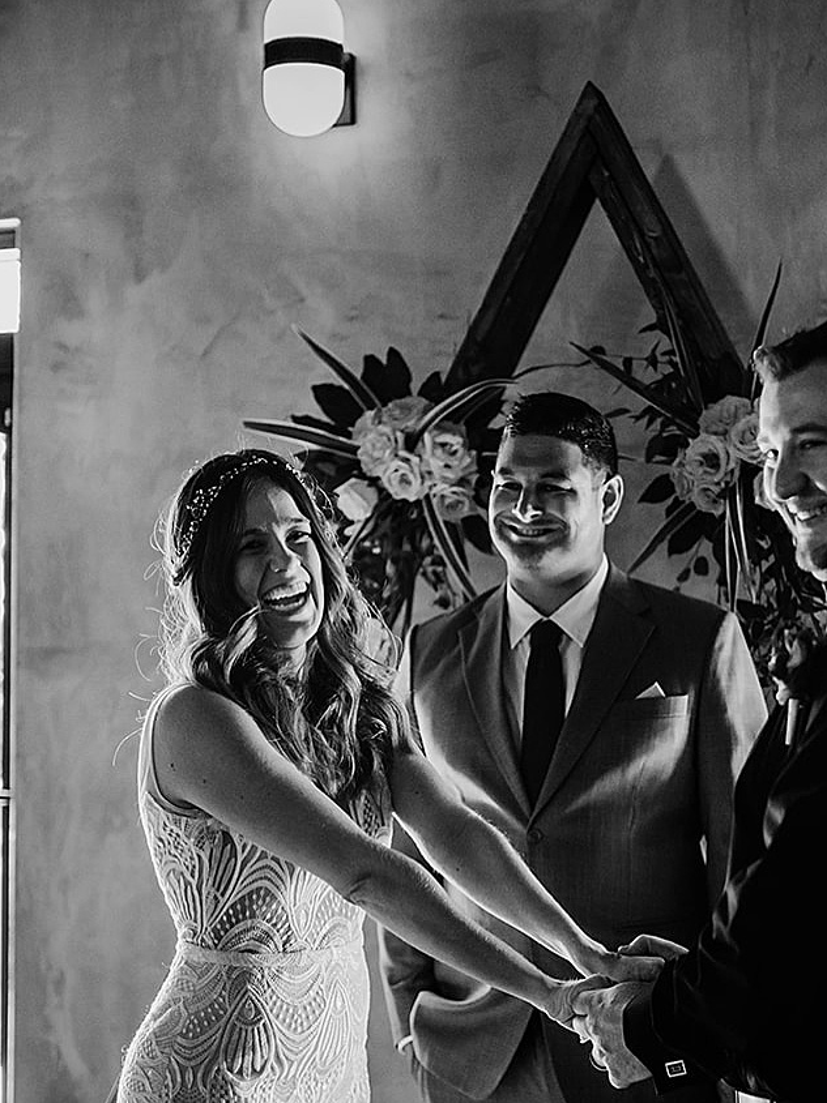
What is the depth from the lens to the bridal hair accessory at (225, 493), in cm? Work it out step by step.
Opposite edges: (166, 569), (326, 495)
Real size across the view ≈ 19.8 cm
Apparent size = √((326 − 166)² + (569 − 495)²) = 176 px
Focal length ≈ 2030 px
Depth = focal length × real size ÷ apparent size = 2030 × 19.8 ÷ 176 = 228.4 cm
